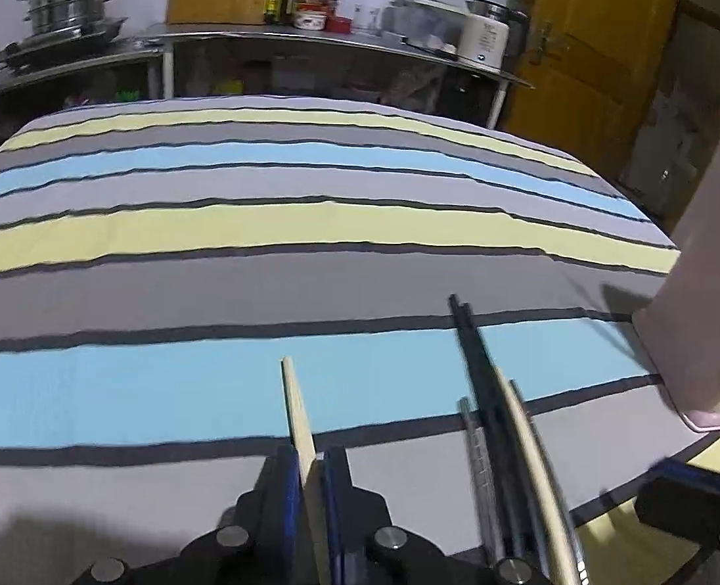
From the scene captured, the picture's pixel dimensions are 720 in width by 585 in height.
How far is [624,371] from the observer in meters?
0.193

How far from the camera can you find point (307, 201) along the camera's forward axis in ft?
0.791

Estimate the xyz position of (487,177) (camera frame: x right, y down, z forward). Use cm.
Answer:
(11.7, -10.7, 34.6)

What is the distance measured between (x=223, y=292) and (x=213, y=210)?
7.0 centimetres

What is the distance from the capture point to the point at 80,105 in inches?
32.33

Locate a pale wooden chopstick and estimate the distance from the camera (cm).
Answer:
(297,400), 13.8 cm

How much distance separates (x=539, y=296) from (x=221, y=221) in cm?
18.5

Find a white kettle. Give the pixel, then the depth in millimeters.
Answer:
[484, 39], 1028 millimeters

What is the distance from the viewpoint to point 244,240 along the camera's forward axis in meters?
0.200

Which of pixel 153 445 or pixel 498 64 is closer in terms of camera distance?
pixel 153 445

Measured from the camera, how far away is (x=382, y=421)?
0.458 ft

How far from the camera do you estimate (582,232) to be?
0.319m

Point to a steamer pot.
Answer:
(71, 3)

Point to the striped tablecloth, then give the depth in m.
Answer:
[186,301], 0.162 m

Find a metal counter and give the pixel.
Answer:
(250, 36)

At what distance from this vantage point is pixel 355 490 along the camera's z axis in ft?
0.302

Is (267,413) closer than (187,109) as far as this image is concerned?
Yes

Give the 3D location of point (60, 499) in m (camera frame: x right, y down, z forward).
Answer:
(-0.094, 0.062, 0.088)

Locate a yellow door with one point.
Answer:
(600, 24)

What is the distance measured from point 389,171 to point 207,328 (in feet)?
0.658

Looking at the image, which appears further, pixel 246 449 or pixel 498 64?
pixel 498 64

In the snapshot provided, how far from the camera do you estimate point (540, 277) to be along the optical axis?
236 millimetres

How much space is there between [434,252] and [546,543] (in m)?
0.159
